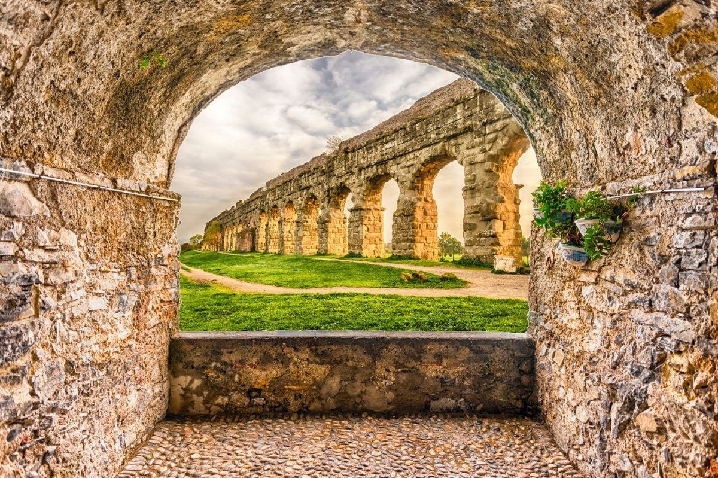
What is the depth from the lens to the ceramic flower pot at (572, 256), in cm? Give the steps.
Edges: (560, 249), (588, 256)
Real span across the line of sight ≈ 22.1 cm
Span in the image = √((588 - 560)² + (256 - 249)²) = 29 px
Focal length ≈ 370 px
Depth = focal length · real span / span in the image = 370 · 22.1 / 29 = 282.0 cm
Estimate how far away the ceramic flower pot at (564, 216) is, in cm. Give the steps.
Edges: (553, 216), (572, 216)
Real span across the line of sight ≈ 14.5 cm
Span in the image = 572 - 553 = 19 px
Depth = focal length · real span / span in the image = 370 · 14.5 / 19 = 282.4 cm
